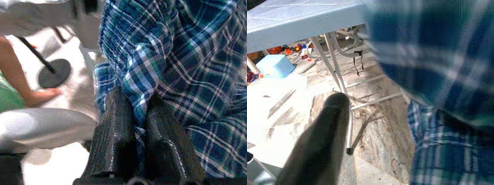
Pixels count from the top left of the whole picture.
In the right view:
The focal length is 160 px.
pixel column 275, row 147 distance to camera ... 0.984 m.
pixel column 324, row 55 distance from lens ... 0.704 m.
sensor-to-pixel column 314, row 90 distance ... 1.326 m.
